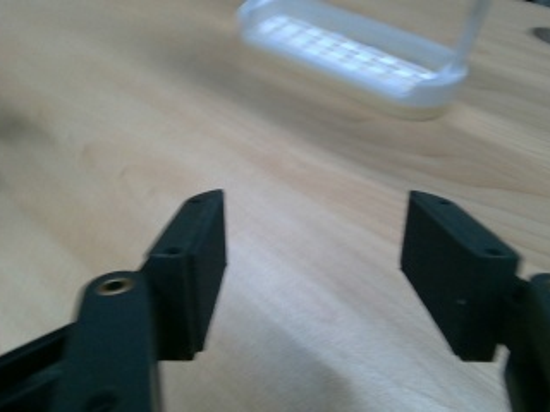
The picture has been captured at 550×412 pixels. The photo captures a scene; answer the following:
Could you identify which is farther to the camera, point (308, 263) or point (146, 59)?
point (146, 59)

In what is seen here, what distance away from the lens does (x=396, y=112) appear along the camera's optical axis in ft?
0.761

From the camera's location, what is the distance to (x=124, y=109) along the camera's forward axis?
22.2 centimetres

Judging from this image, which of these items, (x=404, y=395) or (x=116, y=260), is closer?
(x=404, y=395)

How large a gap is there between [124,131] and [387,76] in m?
0.168

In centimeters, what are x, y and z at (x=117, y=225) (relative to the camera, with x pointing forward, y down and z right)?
(16.5, 0.9, -6.8)

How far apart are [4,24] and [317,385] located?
33.7 cm

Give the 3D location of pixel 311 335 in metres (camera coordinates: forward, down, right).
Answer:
(0.136, 0.047, 0.014)

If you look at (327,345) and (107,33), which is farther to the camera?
(107,33)

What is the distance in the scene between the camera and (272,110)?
0.230 metres

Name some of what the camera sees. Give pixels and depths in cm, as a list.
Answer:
- tray (351, 52): 26.6 cm

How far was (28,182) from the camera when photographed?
0.586ft

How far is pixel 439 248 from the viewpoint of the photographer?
0.085m

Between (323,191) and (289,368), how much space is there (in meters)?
0.087

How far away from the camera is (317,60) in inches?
9.67

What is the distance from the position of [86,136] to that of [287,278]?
13.6 cm

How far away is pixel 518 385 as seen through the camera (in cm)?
6.7

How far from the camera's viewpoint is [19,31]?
0.281 metres
